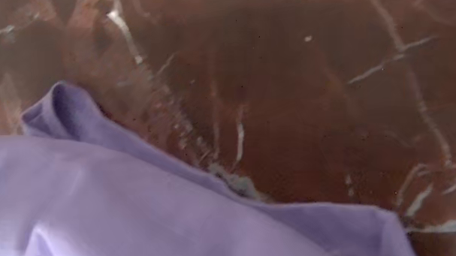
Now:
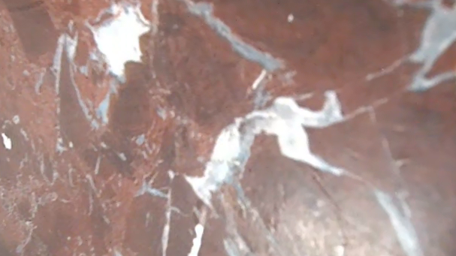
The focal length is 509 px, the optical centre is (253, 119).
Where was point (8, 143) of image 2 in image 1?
out of view
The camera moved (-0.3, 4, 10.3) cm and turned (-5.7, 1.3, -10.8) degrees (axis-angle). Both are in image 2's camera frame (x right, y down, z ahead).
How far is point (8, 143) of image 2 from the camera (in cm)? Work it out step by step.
Match in image 1: out of view, so can't triangulate
Depth by eye ≈ 17.0 cm
